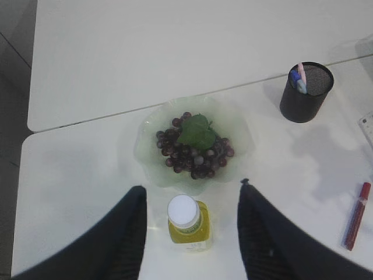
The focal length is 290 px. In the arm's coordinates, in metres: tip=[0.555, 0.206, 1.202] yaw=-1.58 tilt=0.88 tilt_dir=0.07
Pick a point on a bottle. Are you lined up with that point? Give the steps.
Bottle: at (186, 221)
Going straight down, the gripper lands at: (212, 271)
Offset right in the image ≈ -0.026 m
Offset up in the image ≈ 0.043 m
Image right, in the arm's axes = (cos(yaw), sin(yaw)) = (cos(-1.58), sin(-1.58)) = (-0.009, -1.000)
Image up, in the arm's axes = (-sin(yaw), cos(yaw)) = (1.000, -0.009)
Move = offset right × image right + offset up × image up = -0.026 × (-0.009, -1.000) + 0.043 × (1.000, -0.009) = (0.043, 0.026) m
Goal = tip + move = (0.555, 0.206) + (0.043, 0.026) = (0.598, 0.232) m
Length of the move = √(0.043² + 0.026²) = 0.050 m
Lined up (within 0.02 m)? 0.050 ≥ 0.02, so no
